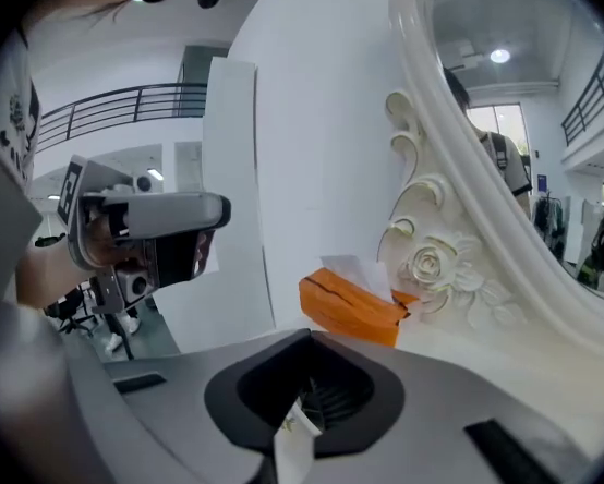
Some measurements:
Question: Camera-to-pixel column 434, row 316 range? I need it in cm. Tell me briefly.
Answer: The camera is 17.1cm from pixel column 434, row 316.

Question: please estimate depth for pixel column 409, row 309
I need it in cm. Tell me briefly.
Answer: Close to 17.4cm.

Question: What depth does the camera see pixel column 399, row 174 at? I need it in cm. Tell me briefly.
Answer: Pixel column 399, row 174 sits about 20.1cm away.

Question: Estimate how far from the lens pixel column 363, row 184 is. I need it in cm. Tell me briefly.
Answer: That's 26.3cm.

